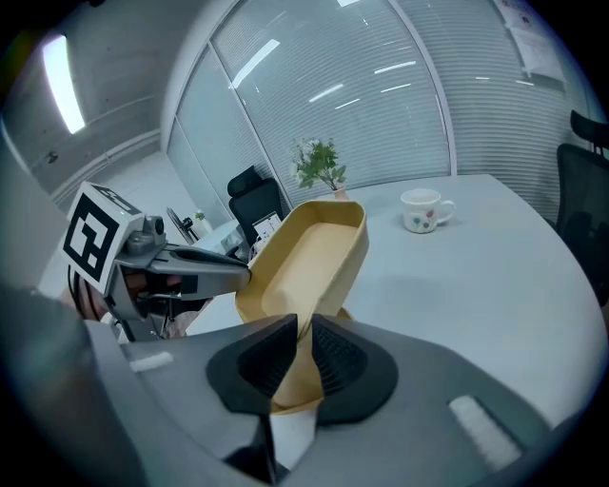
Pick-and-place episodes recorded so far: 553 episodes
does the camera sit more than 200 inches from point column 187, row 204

No.

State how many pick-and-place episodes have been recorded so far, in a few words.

553 episodes

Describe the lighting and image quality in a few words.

Bright overhead lights, fisheye distortion, dark corners

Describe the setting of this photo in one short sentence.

It is an office-like room with a white table and glass partitions with blinds.

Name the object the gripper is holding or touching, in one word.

Container

